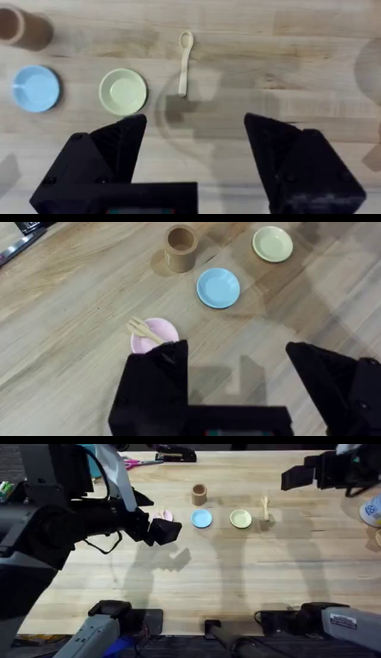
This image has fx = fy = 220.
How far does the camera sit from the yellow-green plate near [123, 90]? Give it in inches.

14.7

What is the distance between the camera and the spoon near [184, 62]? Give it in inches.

14.6

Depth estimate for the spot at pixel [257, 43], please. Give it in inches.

14.6

